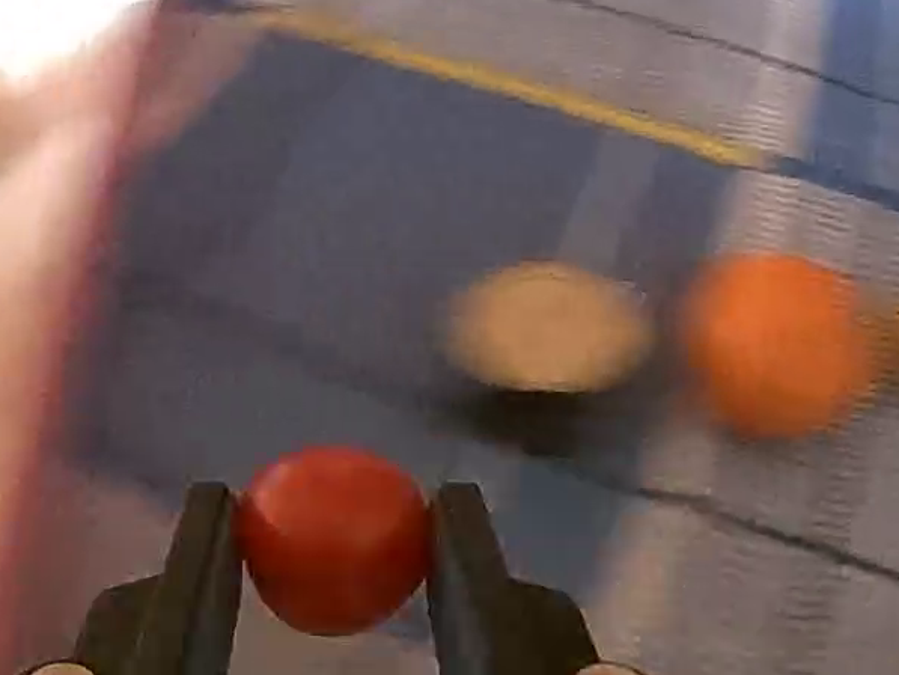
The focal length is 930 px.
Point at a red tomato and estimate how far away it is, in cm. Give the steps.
Position in the image: (330, 526)
Edges: (332, 448), (332, 635)
Span in pixels = 635 − 448 = 187 px
Physical span ≈ 2.4 cm
Distance from the camera = focal length × physical span ÷ span in pixels = 930 × 2.4 ÷ 187 = 11.9 cm
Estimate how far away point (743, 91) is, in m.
0.257
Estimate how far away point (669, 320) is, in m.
0.212
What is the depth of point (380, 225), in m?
0.240
